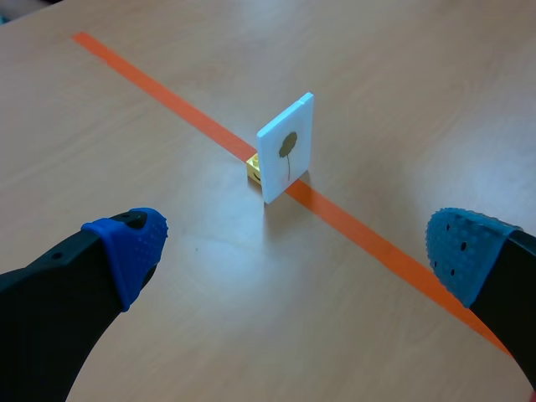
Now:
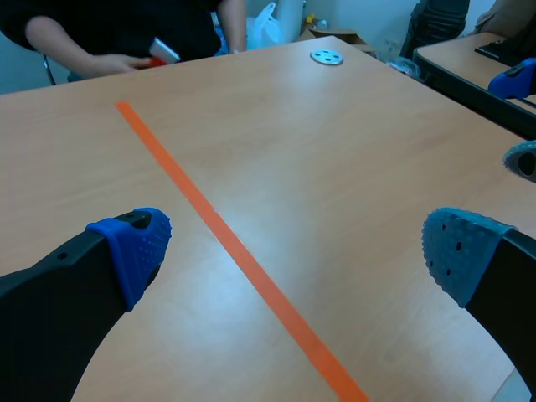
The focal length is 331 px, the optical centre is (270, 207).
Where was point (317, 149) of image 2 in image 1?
[322, 40]
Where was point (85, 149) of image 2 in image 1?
[55, 96]
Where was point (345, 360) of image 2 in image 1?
[418, 256]
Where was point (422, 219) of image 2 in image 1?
[458, 92]
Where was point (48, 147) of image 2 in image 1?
[9, 103]
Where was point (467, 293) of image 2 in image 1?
on the gripper
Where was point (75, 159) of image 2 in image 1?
[48, 109]
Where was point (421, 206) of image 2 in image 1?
[454, 78]
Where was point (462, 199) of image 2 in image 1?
[497, 62]
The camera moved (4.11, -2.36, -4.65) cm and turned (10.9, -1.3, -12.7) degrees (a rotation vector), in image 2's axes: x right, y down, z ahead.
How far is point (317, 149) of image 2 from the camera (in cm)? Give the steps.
In image 1: (322, 40)
Lens distortion: small
Corrected for the turn = (322, 40) rotated by (-10.9, 1.3, 12.7) degrees = (352, 127)
Disparity in x = 352 - 317 = 35 px
Pixels from centre = 352 - 270 = 82 px
Depth = (focal length * move right - pixels from centre * move ahead) / disparity = (331 * 4.11 - 82 * (-4.65)) / 35 = (1360.41 - (-381.3)) / 35 = 1741.71 / 35 = 49.8 cm
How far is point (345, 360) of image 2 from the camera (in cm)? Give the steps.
In image 1: (418, 256)
Lens distortion: small
Corrected for the turn = (418, 256) rotated by (-10.9, 1.3, 12.7) degrees = (413, 359)
Disparity in x = 413 - 345 = 68 px
Pixels from centre = 413 - 270 = 143 px
Depth = (focal length * move right - pixels from centre * move ahead) / disparity = (331 * 4.11 - 143 * (-4.65)) / 68 = (1360.41 - (-664.95)) / 68 = 2025.36 / 68 = 29.8 cm
